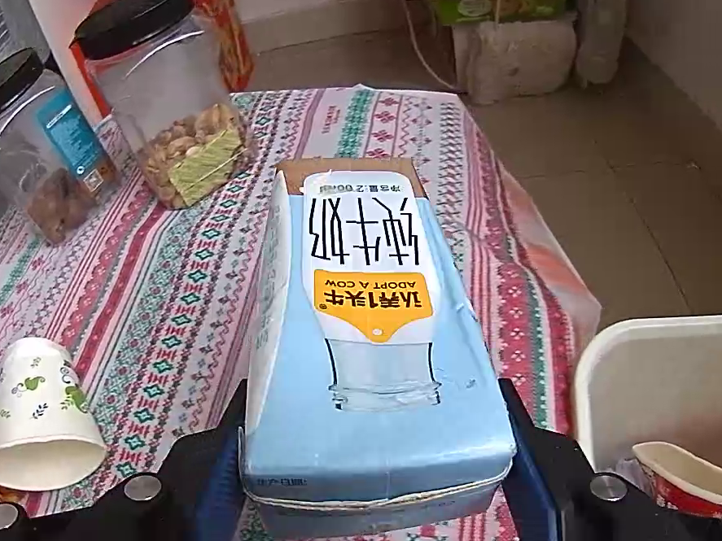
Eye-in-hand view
Is the 3 inches opening of the gripper wide enough for the light-blue milk carton located at (x=376, y=406)?
A: No
B: Yes
B: Yes
Pretend the robot grabs the light-blue milk carton located at (x=376, y=406) and brings it to the paper cup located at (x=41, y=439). Does the gripper carry it left or right in the frame?
A: left
B: right
A: left
To reach the light-blue milk carton located at (x=376, y=406), which is stationary, would the paper cup move closer to the camera or farther from the camera?
A: farther
B: closer
B: closer
